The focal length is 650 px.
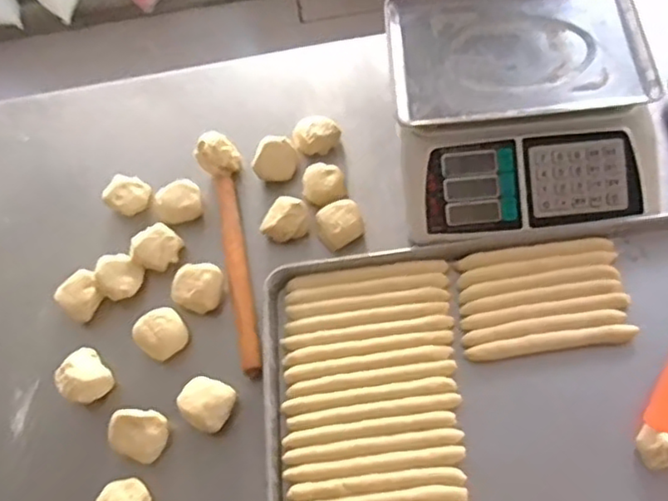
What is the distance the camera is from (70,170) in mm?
1004

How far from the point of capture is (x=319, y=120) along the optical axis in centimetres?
95.5

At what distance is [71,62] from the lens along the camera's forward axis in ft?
8.26

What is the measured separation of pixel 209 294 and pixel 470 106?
41.3cm

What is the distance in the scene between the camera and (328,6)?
8.114 feet

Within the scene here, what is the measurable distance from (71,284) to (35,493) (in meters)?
0.26

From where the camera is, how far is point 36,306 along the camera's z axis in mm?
912

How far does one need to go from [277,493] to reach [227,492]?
71 mm

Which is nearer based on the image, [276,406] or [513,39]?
[276,406]

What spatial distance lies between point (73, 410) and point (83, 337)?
9.7 centimetres

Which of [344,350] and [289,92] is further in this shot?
[289,92]

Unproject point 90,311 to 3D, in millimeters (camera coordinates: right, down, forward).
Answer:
(-312, 80, 875)

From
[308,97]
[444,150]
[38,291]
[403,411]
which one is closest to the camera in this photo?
[403,411]

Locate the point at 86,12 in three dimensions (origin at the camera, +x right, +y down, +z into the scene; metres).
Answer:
(-0.899, -0.870, 2.540)

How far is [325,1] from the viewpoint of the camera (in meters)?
2.48

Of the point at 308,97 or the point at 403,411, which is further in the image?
the point at 308,97

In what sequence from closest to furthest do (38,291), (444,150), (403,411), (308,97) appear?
(403,411)
(444,150)
(38,291)
(308,97)

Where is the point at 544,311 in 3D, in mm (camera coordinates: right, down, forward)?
(263, 76, 781)

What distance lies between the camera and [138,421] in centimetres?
77.1

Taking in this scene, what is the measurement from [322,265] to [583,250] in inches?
13.40

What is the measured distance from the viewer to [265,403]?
771 mm

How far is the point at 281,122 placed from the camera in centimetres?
102.9

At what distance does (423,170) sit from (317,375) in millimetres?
293
